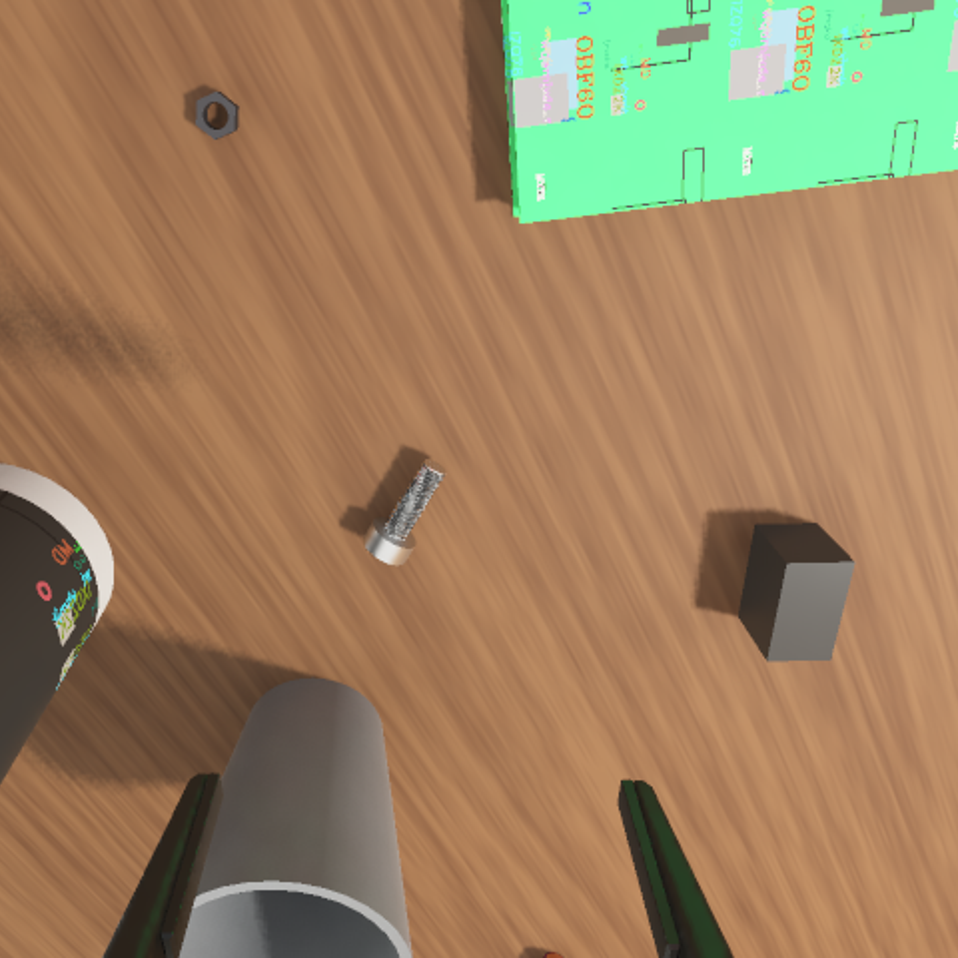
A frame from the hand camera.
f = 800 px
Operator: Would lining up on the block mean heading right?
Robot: yes
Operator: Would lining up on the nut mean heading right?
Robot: no
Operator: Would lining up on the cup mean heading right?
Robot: no
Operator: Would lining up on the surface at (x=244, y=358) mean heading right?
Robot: no
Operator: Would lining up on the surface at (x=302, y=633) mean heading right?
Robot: no
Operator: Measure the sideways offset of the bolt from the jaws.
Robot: 0.3 in left
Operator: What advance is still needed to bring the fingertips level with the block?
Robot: roughly 4.2 in
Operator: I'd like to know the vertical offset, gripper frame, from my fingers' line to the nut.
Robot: 3.6 in up
